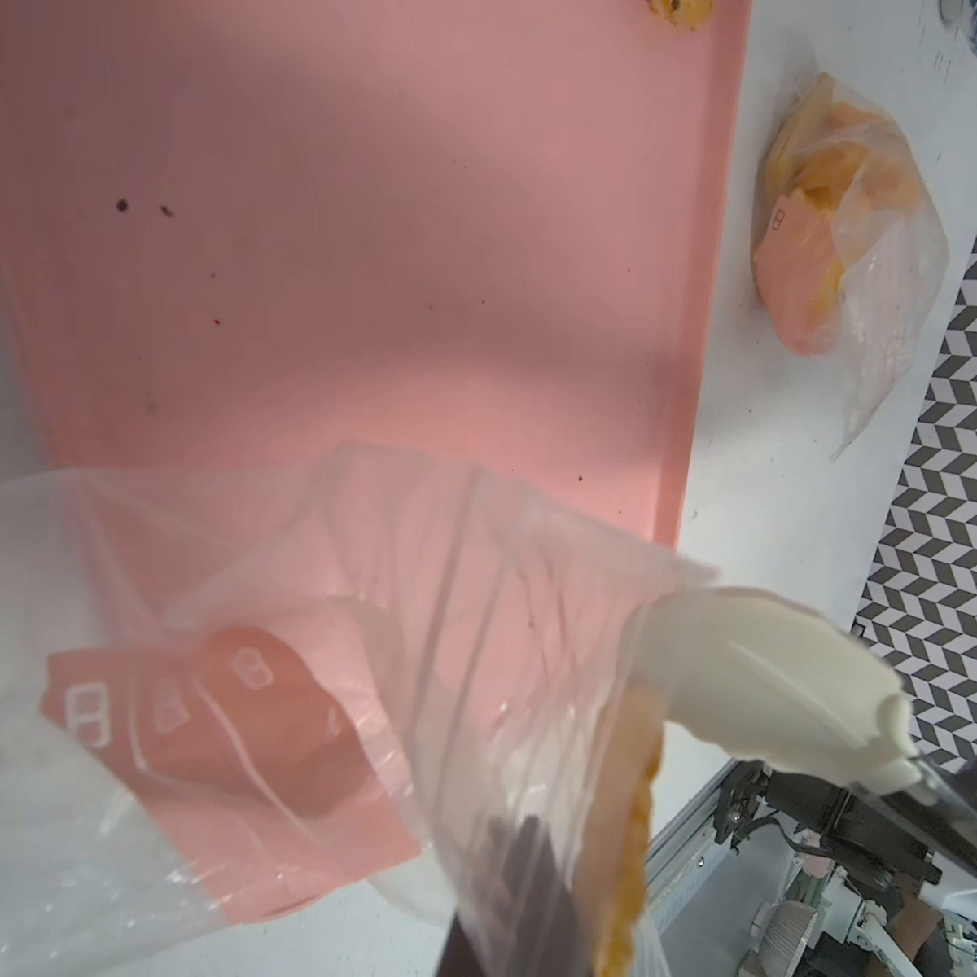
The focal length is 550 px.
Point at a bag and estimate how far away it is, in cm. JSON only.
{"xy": [850, 246], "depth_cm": 22.2}
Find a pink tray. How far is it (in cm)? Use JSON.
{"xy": [405, 249], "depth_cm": 14.4}
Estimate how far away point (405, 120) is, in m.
0.13
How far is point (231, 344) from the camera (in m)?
0.12
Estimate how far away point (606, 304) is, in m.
0.21
